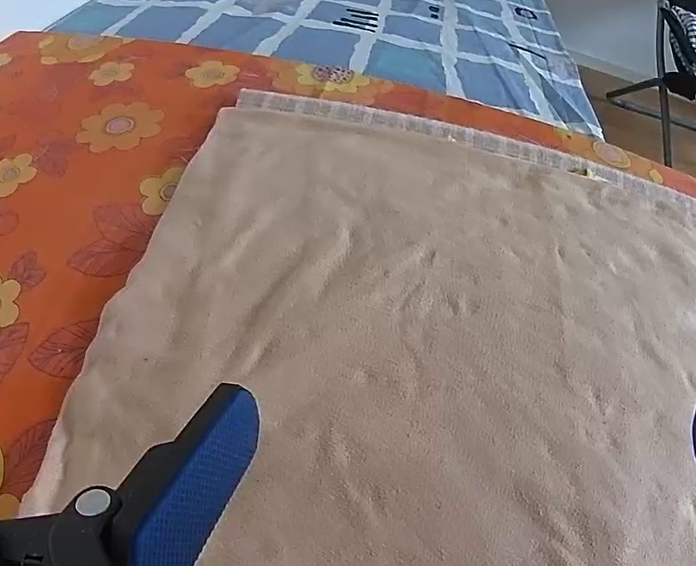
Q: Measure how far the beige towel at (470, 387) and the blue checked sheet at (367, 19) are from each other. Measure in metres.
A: 0.790 m
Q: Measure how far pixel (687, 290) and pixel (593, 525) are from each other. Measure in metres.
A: 0.291 m
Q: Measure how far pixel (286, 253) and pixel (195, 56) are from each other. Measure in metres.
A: 0.410 m
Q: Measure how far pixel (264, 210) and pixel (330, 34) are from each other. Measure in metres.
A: 0.520 m
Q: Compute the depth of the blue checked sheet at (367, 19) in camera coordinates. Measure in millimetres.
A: 907 mm
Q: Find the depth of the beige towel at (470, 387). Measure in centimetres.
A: 35.7 cm
